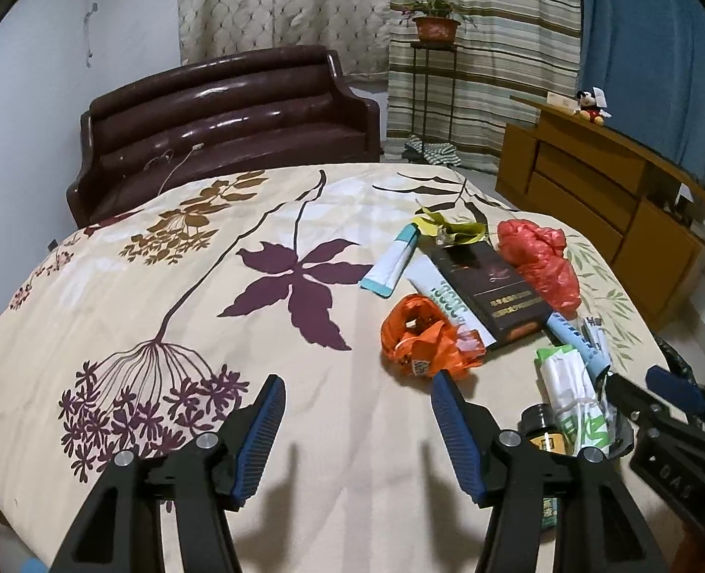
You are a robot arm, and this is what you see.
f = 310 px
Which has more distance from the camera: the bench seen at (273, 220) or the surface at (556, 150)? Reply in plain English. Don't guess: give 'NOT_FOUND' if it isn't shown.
Between the surface at (556, 150) and the bench seen at (273, 220), the one lying at greater depth is the surface at (556, 150).
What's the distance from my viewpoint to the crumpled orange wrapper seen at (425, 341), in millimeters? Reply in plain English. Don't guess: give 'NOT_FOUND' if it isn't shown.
The range from the camera to the crumpled orange wrapper seen at (425, 341) is 148 millimetres.
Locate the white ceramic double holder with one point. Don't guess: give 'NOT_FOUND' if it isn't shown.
NOT_FOUND
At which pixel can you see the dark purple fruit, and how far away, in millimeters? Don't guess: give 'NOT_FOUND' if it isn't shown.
NOT_FOUND
